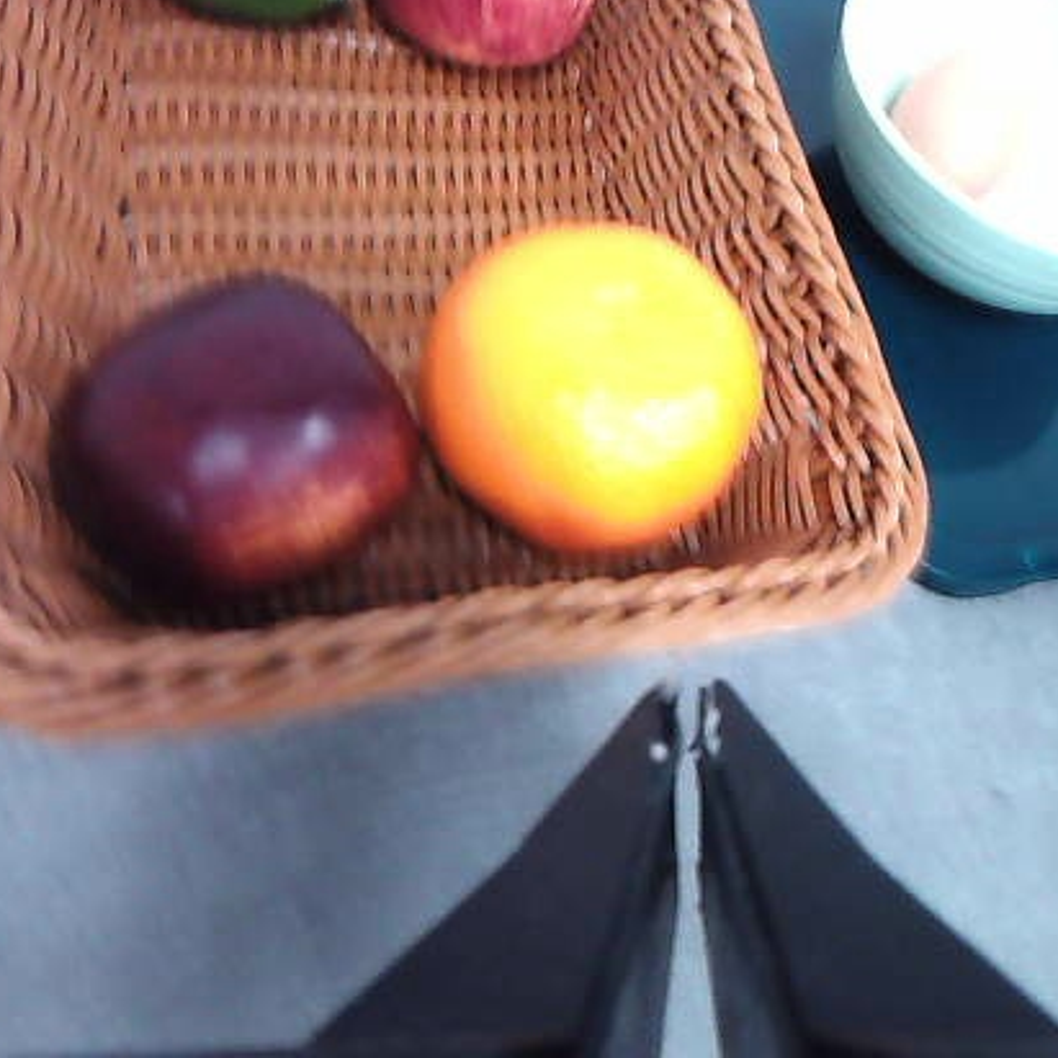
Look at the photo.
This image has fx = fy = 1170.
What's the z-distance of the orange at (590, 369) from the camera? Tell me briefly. Somewhere near 9.5 inches.
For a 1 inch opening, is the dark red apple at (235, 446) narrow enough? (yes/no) no
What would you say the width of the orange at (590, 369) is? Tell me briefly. Around 2.9 inches across.
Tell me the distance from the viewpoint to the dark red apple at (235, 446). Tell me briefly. Roughly 8.4 inches.
